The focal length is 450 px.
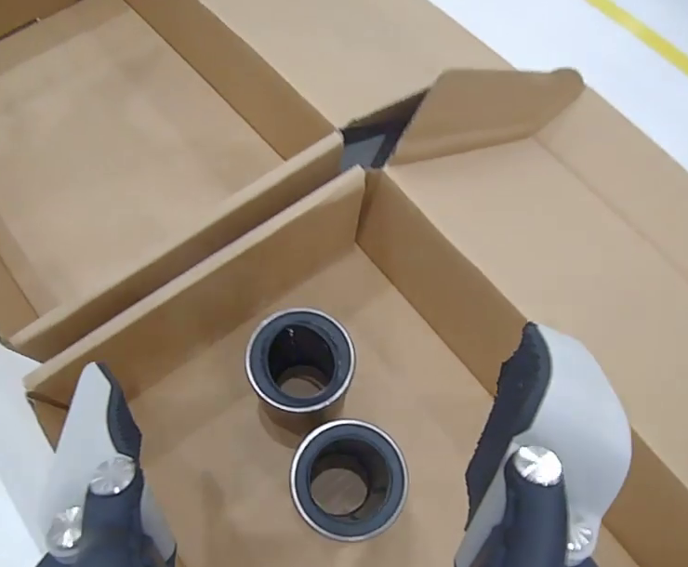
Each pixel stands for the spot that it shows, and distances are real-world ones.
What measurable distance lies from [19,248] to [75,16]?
23.8cm

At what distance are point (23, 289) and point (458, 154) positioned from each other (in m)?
0.307

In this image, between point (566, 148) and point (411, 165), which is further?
point (566, 148)

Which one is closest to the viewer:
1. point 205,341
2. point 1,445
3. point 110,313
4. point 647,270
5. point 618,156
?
point 1,445

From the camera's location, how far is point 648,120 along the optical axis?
4.174 feet

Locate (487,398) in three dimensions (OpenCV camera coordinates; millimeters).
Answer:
(88, 71, 270)

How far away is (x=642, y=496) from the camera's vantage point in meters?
0.211

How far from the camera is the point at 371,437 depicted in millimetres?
192

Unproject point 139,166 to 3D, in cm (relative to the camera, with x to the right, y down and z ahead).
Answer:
(-15.2, -8.6, 33.8)

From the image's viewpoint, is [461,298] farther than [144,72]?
No

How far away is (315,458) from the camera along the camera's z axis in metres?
0.198

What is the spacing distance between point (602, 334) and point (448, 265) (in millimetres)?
93

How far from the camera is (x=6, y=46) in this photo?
390mm

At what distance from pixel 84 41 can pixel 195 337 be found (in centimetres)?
30.3

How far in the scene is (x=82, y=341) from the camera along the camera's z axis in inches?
8.42

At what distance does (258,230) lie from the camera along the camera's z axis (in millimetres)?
247

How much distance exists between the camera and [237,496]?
240 millimetres

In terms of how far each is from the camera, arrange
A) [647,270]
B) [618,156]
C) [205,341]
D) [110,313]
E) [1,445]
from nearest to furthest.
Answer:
1. [1,445]
2. [110,313]
3. [205,341]
4. [647,270]
5. [618,156]

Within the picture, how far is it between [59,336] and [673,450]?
1.022ft

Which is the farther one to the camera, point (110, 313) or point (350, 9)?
point (350, 9)

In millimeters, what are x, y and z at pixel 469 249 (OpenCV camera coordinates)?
(66, -18, 245)

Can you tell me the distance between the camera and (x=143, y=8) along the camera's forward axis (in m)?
0.397

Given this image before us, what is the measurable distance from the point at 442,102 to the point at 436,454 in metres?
0.205
